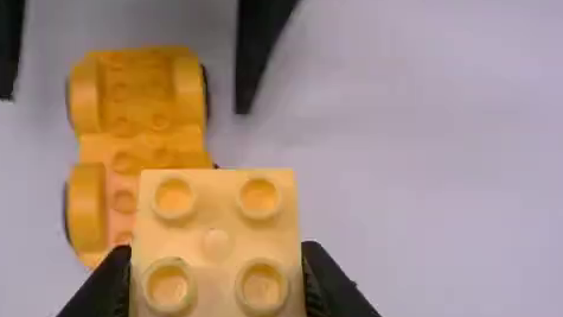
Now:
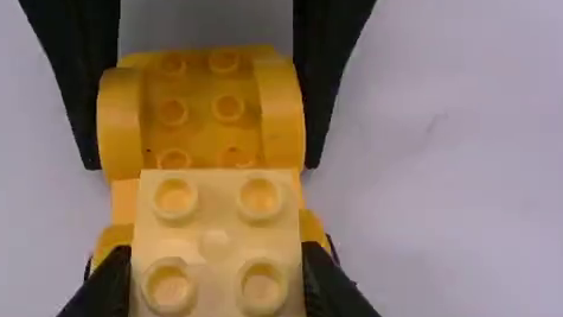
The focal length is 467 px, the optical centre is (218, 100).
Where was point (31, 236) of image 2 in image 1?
out of view
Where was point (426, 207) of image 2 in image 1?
hidden
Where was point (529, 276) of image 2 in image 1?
hidden
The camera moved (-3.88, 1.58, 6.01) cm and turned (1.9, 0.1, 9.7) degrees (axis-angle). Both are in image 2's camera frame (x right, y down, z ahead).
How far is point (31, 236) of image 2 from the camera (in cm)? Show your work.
In image 1: out of view, so can't triangulate
Depth by eye: about 14.2 cm
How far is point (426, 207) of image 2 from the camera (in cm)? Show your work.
In image 1: hidden, so can't triangulate
Depth by eye: about 14.3 cm
